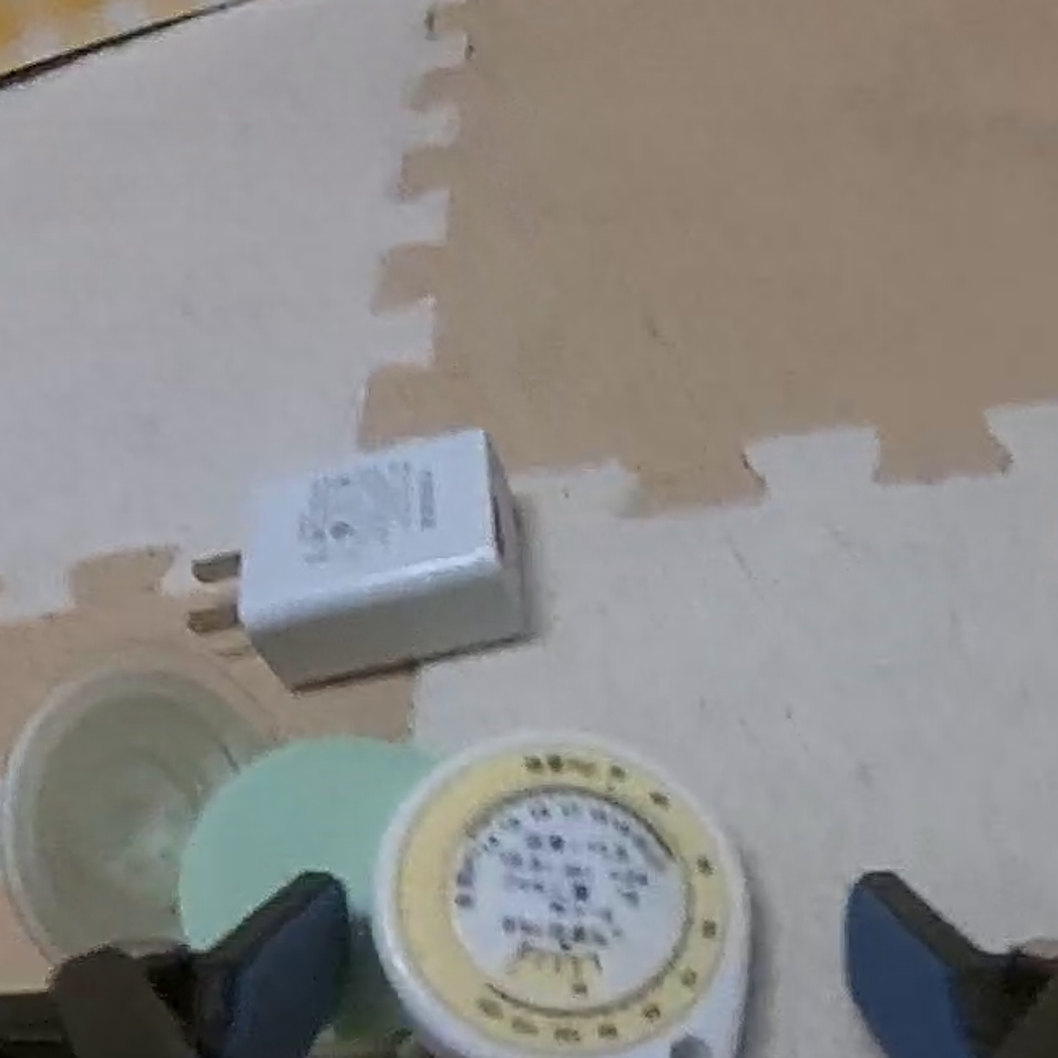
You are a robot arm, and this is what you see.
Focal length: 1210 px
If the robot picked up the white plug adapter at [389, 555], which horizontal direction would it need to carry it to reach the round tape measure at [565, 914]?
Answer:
right
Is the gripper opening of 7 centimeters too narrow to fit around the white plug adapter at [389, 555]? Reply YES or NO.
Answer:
NO
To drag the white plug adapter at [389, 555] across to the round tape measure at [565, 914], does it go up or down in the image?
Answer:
down
